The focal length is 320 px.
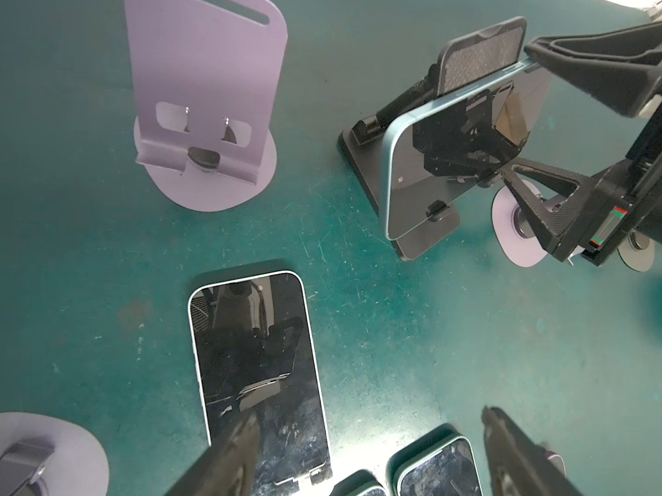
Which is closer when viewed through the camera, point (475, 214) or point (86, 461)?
point (86, 461)

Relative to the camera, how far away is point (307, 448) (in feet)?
0.711

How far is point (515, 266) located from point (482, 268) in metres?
0.043

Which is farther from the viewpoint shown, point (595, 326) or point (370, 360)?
point (595, 326)

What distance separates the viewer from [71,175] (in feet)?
0.677

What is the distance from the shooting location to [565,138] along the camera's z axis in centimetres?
34.3

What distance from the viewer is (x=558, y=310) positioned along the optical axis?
30.7cm

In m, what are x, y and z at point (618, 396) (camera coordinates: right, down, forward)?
(0.325, 0.158, 0.317)

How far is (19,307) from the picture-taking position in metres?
0.192

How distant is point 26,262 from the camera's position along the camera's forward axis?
0.196m

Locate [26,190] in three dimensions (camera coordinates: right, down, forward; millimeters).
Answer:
(-168, -30, 200)

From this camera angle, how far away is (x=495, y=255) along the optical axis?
291 millimetres

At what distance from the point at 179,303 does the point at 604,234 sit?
0.852 ft

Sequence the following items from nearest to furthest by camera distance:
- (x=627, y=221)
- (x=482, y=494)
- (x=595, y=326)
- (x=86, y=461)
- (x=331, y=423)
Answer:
(x=627, y=221)
(x=86, y=461)
(x=331, y=423)
(x=482, y=494)
(x=595, y=326)

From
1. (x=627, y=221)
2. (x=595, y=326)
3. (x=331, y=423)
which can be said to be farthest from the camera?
(x=595, y=326)

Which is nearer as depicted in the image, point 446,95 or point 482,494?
point 446,95

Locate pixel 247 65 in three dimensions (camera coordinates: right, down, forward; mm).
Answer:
(-36, -76, 147)

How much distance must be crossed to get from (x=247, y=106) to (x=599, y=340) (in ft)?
1.348

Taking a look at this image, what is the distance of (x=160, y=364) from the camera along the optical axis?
0.205 m

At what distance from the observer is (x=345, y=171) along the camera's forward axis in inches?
10.10

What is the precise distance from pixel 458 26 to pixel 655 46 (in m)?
0.221

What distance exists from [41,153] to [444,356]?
30.2cm

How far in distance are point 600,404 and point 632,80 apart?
0.337 meters
